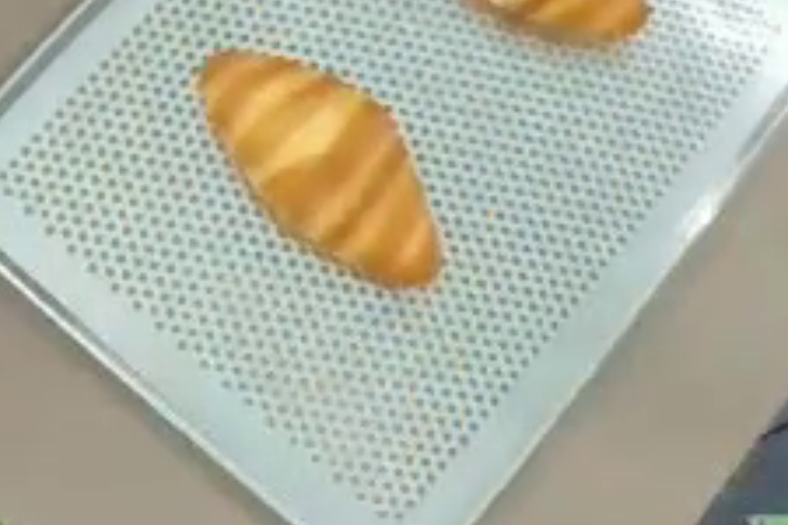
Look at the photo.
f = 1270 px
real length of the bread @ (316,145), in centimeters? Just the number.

14.6

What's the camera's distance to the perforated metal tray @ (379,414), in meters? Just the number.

0.602

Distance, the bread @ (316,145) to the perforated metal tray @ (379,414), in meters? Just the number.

0.136

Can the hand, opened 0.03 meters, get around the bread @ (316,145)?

no

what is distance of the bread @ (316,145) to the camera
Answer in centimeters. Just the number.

56.8

